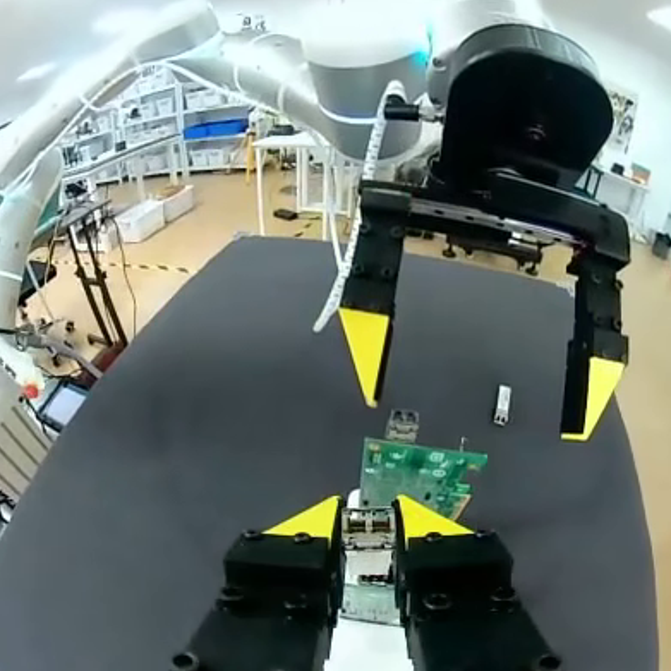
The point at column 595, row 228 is 0.260 meters above the table.
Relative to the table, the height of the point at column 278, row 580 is 0.206 meters.
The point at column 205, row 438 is 0.000 meters above the table.
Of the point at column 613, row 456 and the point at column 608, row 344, the point at column 613, row 456 is lower.
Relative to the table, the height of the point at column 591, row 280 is 0.240 meters.
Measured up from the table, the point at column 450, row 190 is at 0.258 meters.
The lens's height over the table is 0.302 meters.
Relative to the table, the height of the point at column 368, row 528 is 0.183 meters.
